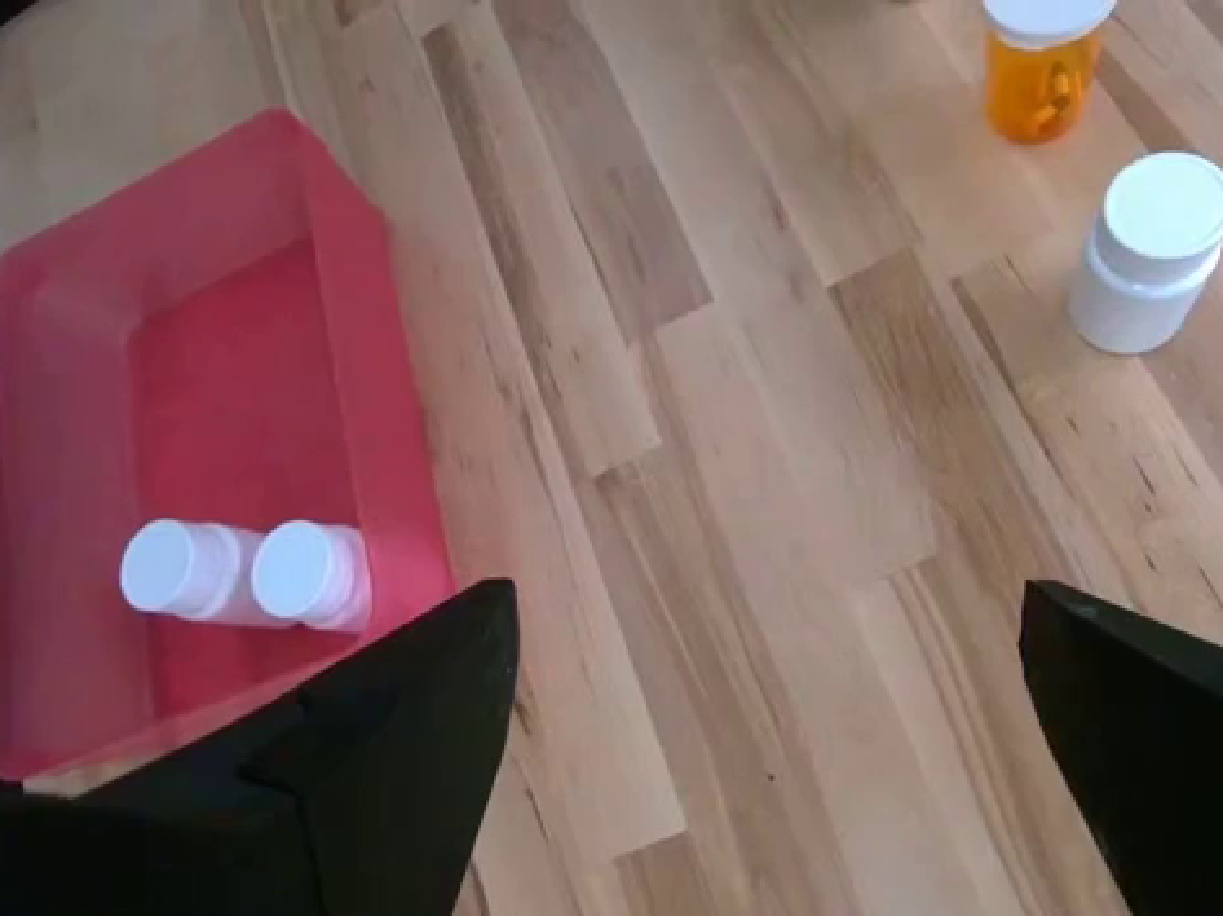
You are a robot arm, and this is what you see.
Question: i wonder if the white bottle at <1167, 205> is wider than 8cm
A: No
B: Yes
Answer: A

Question: Depth-wise, which is further back, the white bottle at <1167, 205> or the orange bottle at <1040, 94>?
A: the white bottle
B: the orange bottle
Answer: B

